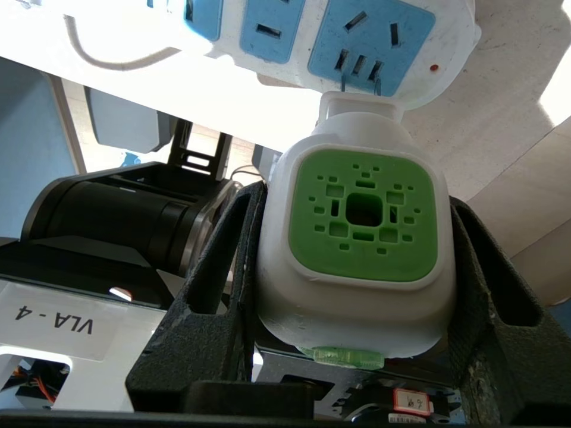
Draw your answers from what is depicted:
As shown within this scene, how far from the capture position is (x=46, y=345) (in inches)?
13.18

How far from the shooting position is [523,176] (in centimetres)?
118.3

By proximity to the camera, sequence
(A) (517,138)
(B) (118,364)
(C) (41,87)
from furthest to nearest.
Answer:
(C) (41,87) > (B) (118,364) > (A) (517,138)

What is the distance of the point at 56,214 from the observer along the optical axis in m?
0.439

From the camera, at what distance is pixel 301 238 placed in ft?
0.323

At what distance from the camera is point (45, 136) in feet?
3.891

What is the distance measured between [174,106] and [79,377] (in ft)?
0.780

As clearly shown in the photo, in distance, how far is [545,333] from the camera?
0.264 ft

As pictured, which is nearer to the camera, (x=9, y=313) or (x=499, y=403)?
(x=499, y=403)

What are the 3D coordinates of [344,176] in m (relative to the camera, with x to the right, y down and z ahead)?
(0.016, -0.010, 0.105)

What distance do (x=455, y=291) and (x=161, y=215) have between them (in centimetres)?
41.6

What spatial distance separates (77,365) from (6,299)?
0.296 ft

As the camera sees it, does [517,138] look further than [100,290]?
No

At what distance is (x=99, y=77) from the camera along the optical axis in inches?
9.56

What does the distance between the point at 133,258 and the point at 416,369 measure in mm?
313

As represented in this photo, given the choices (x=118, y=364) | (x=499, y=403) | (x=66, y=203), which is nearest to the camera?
(x=499, y=403)

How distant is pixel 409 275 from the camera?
0.310 feet

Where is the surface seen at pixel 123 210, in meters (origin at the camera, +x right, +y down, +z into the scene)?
(-0.187, -0.005, 0.463)

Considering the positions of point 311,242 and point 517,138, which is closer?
point 311,242

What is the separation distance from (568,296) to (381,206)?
1.470m

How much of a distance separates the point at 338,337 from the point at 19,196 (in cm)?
125.1

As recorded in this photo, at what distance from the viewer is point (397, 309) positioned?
9.3cm

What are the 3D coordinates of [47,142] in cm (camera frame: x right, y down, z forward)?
(-70.3, -21.2, 119.6)
